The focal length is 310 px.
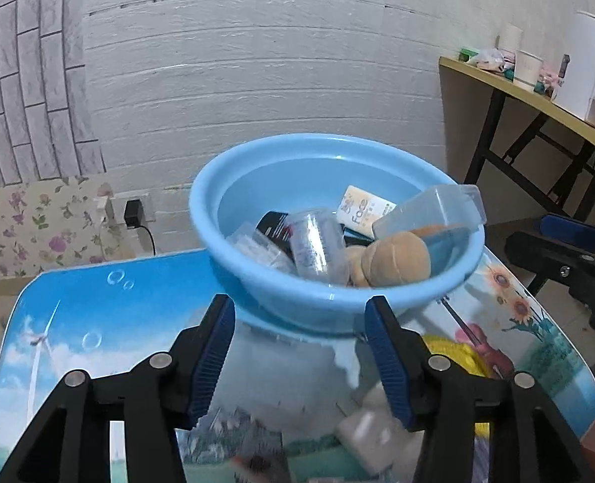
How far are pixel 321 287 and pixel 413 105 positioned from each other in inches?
30.37

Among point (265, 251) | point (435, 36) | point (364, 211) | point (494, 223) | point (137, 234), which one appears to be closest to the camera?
point (265, 251)

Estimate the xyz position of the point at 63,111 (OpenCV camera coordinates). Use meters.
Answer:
(-0.561, -0.298, 0.520)

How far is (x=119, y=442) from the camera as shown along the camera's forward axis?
0.522 ft

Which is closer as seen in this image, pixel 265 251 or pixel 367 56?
pixel 265 251

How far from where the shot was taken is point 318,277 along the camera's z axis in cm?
21.5

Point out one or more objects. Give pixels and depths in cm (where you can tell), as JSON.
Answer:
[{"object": "clear bottle", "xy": [314, 240]}, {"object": "table", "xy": [107, 302], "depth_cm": 25.7}]

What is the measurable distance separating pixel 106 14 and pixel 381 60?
658mm

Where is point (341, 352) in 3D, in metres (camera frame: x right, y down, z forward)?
(0.036, 0.092, 0.240)

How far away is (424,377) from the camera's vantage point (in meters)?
0.072

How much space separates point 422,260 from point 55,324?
331 mm

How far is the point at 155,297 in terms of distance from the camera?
0.270 m

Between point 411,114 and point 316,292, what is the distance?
30.56 inches

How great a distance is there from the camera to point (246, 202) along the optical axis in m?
0.317

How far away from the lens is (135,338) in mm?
233

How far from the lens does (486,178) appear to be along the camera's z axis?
40.26 inches

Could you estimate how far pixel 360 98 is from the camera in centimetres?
70.5
